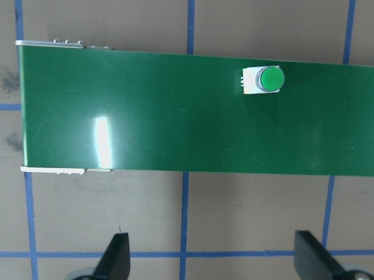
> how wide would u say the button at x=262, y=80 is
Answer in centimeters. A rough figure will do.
Around 3 cm.
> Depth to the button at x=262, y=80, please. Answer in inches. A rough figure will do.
Around 13 in.
